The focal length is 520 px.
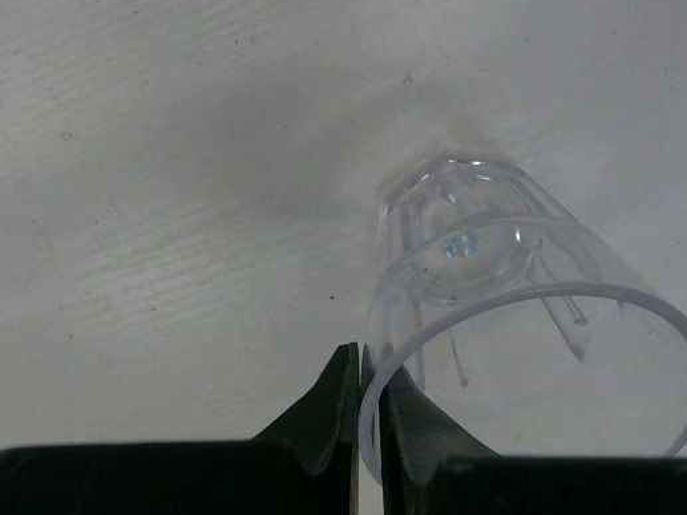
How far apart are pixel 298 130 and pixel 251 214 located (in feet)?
0.12

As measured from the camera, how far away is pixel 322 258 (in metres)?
0.20

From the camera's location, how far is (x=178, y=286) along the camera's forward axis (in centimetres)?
20.3

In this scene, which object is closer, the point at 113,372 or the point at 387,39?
the point at 387,39

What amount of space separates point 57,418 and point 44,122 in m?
0.13

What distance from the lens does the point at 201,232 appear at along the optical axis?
0.637ft

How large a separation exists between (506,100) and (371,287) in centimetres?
8.5

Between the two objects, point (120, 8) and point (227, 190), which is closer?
point (120, 8)

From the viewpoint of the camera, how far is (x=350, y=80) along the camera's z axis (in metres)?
0.17

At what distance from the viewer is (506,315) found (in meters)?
0.21

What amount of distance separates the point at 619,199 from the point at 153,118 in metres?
0.17

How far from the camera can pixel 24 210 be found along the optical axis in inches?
7.35

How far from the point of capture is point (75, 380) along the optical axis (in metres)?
0.22

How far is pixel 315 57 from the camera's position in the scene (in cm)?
16.9

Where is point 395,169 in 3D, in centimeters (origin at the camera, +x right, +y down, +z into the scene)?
(1.9, -3.1, 18.7)

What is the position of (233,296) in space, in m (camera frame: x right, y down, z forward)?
(-0.043, 0.015, 0.207)

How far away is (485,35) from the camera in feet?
0.55

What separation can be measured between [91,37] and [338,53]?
0.246 feet

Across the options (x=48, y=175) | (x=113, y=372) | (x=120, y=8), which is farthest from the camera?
(x=113, y=372)

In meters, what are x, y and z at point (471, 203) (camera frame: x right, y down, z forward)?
(0.046, -0.019, 0.187)

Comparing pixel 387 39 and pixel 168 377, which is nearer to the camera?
pixel 387 39

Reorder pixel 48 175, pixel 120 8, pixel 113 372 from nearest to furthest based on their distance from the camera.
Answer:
pixel 120 8 < pixel 48 175 < pixel 113 372

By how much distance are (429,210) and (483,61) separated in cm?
5.3
